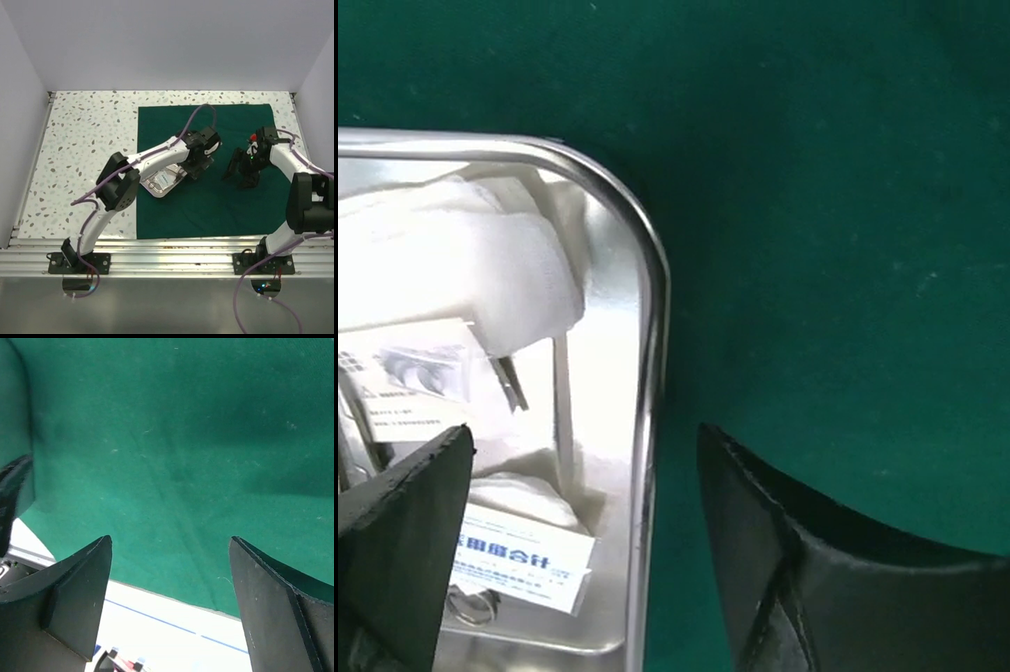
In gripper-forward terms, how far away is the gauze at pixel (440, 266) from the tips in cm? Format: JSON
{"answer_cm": 3.6}
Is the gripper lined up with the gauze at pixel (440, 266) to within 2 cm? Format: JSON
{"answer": false}
